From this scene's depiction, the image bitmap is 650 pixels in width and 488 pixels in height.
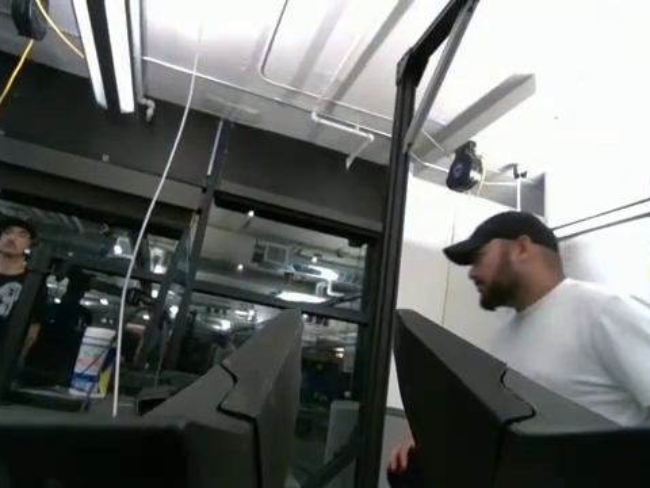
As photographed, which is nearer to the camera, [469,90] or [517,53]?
[517,53]

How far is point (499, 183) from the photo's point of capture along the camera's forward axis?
3.419 metres

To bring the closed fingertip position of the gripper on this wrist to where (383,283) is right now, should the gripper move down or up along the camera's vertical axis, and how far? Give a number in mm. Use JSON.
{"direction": "down", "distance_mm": 58}

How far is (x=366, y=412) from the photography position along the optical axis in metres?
0.794

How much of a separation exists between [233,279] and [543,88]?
246.3 cm

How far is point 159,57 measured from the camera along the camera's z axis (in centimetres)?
289.4

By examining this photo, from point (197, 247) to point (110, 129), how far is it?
1090 millimetres

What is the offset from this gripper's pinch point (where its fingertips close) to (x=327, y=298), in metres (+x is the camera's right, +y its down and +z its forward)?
(0.007, 0.437, 3.553)

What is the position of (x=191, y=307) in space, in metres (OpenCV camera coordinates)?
(-1.022, 0.481, 3.282)

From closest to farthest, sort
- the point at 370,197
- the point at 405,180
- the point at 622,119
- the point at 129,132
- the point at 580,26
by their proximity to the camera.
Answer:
the point at 405,180 → the point at 580,26 → the point at 622,119 → the point at 129,132 → the point at 370,197

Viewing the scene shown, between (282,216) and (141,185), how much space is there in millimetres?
1103

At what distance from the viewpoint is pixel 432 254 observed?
3111mm

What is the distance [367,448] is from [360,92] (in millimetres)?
2594

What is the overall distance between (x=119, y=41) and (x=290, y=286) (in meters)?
2.103

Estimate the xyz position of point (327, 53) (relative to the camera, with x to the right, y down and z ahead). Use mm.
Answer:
(8, -1158, 2677)

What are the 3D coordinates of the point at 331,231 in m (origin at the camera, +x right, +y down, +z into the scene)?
(0.043, -0.106, 3.667)

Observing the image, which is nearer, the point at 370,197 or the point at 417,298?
the point at 417,298

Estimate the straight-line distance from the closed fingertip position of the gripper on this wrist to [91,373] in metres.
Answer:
1.478

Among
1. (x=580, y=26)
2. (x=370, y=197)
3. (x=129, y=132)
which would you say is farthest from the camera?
(x=370, y=197)

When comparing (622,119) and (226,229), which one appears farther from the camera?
(226,229)

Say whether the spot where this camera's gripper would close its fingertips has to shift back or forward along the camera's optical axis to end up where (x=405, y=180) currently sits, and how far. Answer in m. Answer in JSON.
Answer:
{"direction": "forward", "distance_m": 0.847}

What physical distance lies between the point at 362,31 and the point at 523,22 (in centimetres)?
82.1

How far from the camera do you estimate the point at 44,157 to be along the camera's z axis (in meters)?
2.957

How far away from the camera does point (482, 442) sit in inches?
2.45

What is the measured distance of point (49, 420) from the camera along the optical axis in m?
0.034

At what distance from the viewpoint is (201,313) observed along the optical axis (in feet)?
10.808

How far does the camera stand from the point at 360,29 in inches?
97.17
